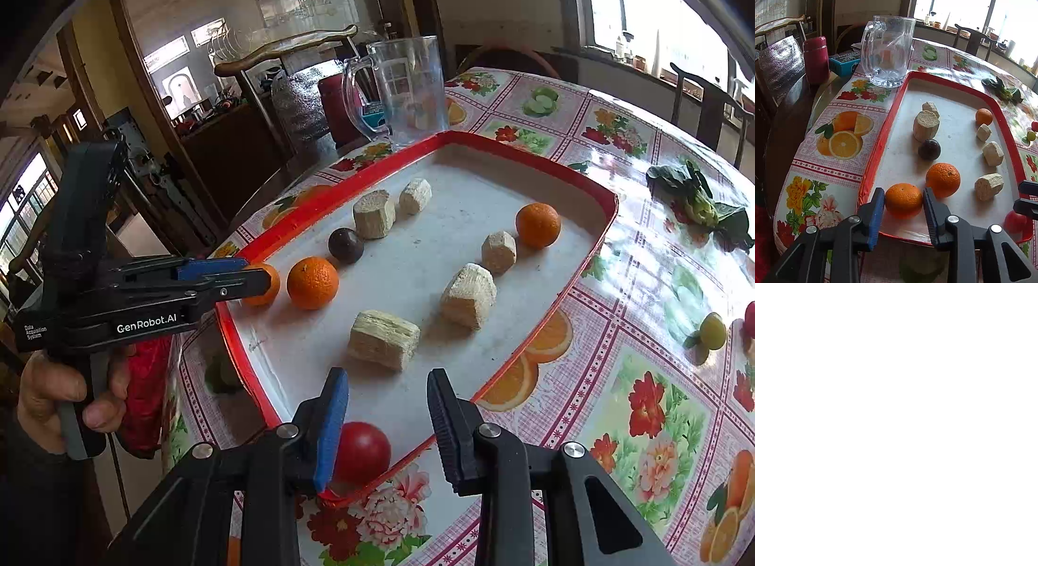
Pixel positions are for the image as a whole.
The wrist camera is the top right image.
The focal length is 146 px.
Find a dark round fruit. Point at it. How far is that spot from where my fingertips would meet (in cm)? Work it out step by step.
Where the fingertips would meet: at (902, 192), depth ≈ 13.1 cm
Dark round fruit: at (929, 149), depth ≈ 16.4 cm
Forward = object depth - fingertip depth = 16.4 - 13.1 = 3.3 cm
Right of the fingertips ≈ 3.0 cm
Down from the fingertips ≈ -4.0 cm
Straight-line distance = √(forward² + right² + down²) = √(3.3² + 3.0² + (-4.0)²) = 6.0 cm
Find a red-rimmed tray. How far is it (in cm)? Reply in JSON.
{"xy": [954, 103], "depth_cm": 26.9}
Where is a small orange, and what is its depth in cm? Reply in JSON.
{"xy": [903, 200], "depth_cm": 10.9}
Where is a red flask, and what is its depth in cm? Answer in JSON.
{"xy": [815, 59], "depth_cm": 26.1}
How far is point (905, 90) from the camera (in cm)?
24.3
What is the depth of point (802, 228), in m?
0.111
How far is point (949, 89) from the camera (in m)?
0.283
